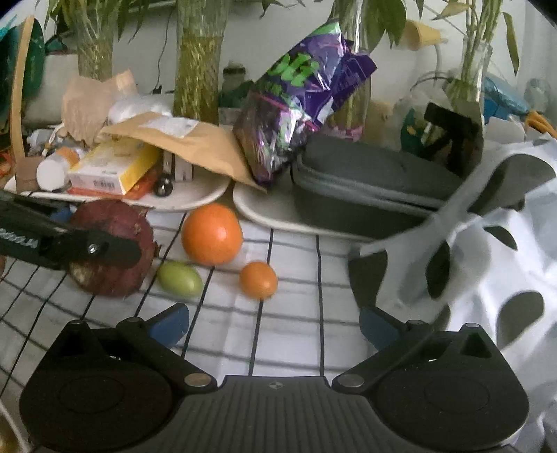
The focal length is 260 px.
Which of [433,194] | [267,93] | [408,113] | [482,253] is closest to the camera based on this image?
[482,253]

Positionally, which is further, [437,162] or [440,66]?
[440,66]

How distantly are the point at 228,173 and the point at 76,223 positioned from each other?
161 millimetres

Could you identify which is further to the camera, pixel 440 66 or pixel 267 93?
pixel 440 66

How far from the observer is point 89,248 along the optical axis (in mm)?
113

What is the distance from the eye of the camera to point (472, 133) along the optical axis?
0.249 meters

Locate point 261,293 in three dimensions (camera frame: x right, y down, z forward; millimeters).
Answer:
(-11, 38, 190)

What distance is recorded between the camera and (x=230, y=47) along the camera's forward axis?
67.5 centimetres

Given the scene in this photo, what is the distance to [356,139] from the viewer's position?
36.4cm

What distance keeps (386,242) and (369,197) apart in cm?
4.5

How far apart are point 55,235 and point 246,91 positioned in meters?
0.634

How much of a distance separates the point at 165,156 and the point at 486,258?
35.2 centimetres

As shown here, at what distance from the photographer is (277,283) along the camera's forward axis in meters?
0.197

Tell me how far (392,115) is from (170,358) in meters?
0.459

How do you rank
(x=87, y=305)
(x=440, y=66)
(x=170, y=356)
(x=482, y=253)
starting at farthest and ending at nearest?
(x=440, y=66), (x=87, y=305), (x=482, y=253), (x=170, y=356)

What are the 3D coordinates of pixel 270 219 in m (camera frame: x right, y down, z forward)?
(-0.006, -0.022, 0.254)

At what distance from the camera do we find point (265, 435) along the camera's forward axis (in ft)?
0.129

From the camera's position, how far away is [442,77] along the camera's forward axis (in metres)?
0.606

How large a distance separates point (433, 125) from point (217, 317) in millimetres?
369

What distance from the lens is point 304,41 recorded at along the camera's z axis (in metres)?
0.226

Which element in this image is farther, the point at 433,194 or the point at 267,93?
the point at 267,93

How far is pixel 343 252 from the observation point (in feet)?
0.827

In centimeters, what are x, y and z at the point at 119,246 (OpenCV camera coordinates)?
(-9.3, 0.2, 13.5)
